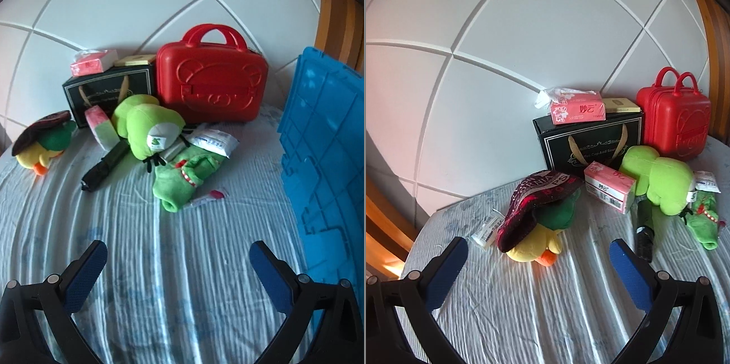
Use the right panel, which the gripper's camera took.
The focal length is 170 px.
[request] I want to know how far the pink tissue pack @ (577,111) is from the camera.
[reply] Around 34 cm
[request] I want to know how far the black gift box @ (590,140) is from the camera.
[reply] Around 39 cm
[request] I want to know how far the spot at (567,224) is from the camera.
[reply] Around 33 cm
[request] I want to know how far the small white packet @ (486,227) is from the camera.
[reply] Around 41 cm
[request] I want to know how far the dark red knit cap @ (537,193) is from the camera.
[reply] Around 30 cm
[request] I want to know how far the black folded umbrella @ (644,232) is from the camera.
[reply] Around 30 cm
